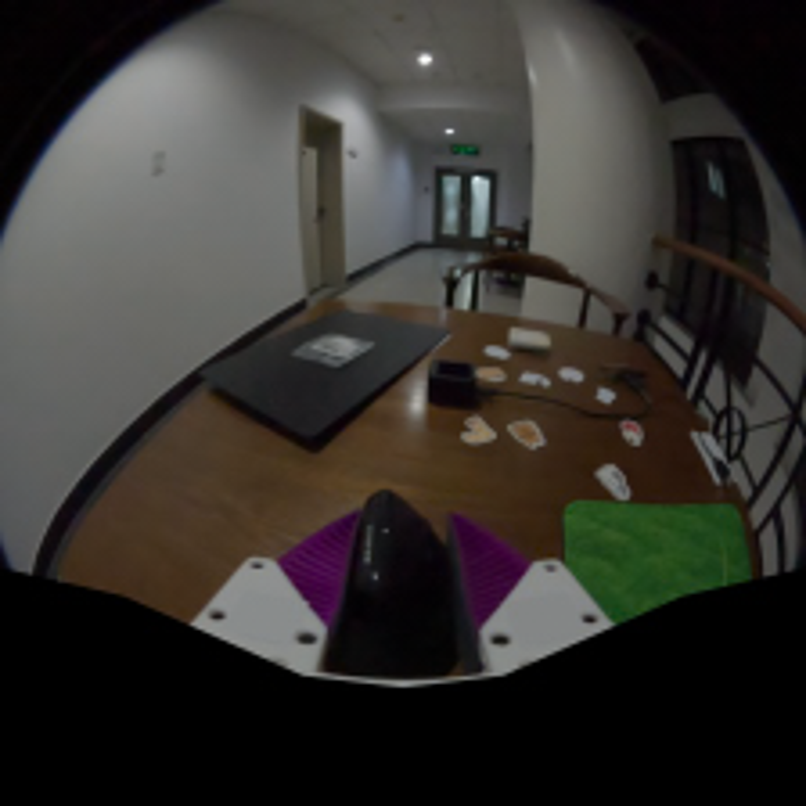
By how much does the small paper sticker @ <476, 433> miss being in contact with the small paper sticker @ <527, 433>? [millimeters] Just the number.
20
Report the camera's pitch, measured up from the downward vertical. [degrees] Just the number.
55
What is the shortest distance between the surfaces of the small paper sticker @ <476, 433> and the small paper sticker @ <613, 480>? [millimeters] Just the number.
105
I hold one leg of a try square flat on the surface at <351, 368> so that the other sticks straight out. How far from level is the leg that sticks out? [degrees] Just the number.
87
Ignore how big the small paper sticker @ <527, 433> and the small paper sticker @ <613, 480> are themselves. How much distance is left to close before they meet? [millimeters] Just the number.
59
